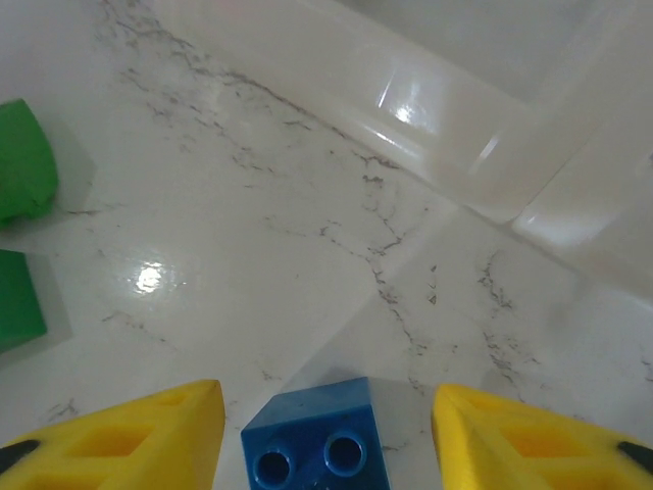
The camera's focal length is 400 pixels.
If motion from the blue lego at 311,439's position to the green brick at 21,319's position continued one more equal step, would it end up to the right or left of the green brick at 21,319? Left.
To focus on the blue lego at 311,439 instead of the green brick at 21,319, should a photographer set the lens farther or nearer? Nearer.
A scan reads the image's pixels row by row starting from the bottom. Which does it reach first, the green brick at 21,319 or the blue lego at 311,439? The blue lego.
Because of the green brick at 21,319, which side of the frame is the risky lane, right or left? Left.
